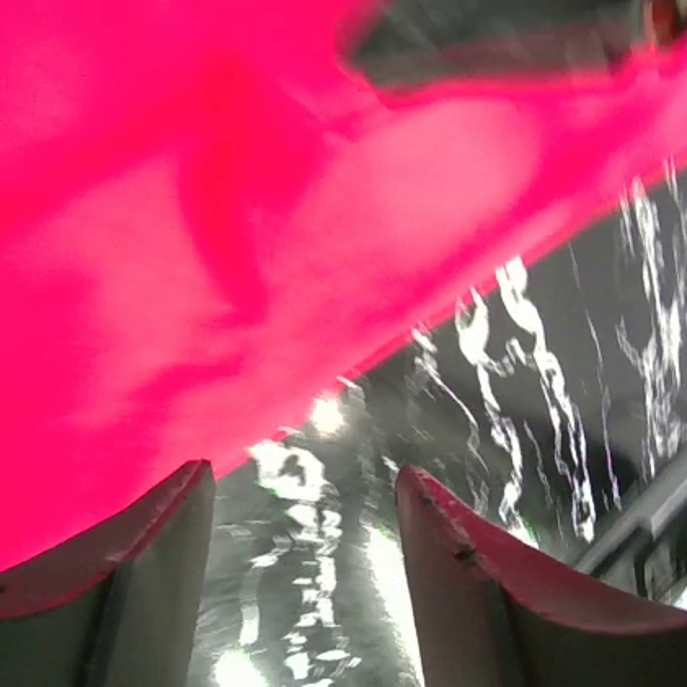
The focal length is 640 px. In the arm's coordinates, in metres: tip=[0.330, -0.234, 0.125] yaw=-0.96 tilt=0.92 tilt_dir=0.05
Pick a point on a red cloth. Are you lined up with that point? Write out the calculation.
Red cloth: at (101, 232)
Spot straight below the gripper: (149, 420)
Offset right in the image ≈ -0.016 m
Offset up in the image ≈ 0.065 m
Image right, in the arm's axes = (cos(yaw), sin(yaw)) = (cos(-0.96), sin(-0.96)) = (0.574, -0.819)
Image up, in the arm's axes = (-sin(yaw), cos(yaw)) = (0.819, 0.574)
Move = offset right × image right + offset up × image up = -0.016 × (0.574, -0.819) + 0.065 × (0.819, 0.574) = (0.044, 0.050) m
Goal = tip + move = (0.330, -0.234) + (0.044, 0.050) = (0.374, -0.184) m
Length of the move = √(0.044² + 0.050²) = 0.067 m
Lined up (within 0.02 m)? 0.067 ≥ 0.02, so no
